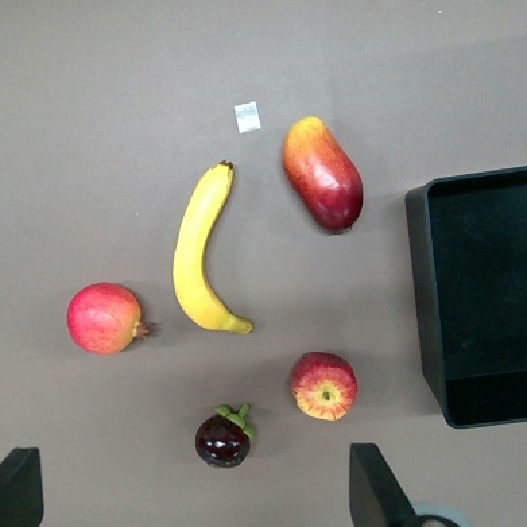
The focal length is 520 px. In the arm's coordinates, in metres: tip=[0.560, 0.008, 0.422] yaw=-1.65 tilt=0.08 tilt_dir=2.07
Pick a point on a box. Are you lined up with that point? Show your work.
Box: at (425, 283)
Spot straight below the gripper: (249, 264)
Offset right in the image ~ 0.175 m
Offset up in the image ~ -0.011 m
Image right, in the arm's axes = (cos(yaw), sin(yaw)) = (cos(-1.65), sin(-1.65)) = (-0.079, -0.997)
Image up, in the arm's axes = (-sin(yaw), cos(yaw)) = (0.997, -0.079)
Move = offset right * image right + offset up * image up = 0.175 * (-0.079, -0.997) + (-0.011) * (0.997, -0.079) = (-0.025, -0.174) m
Target = tip + move = (0.560, 0.008) + (-0.025, -0.174) = (0.535, -0.166) m
Length of the move = sqrt((-0.025)**2 + (-0.174)**2) = 0.176 m
Lined up (within 0.02 m)? 0.176 >= 0.02, so no
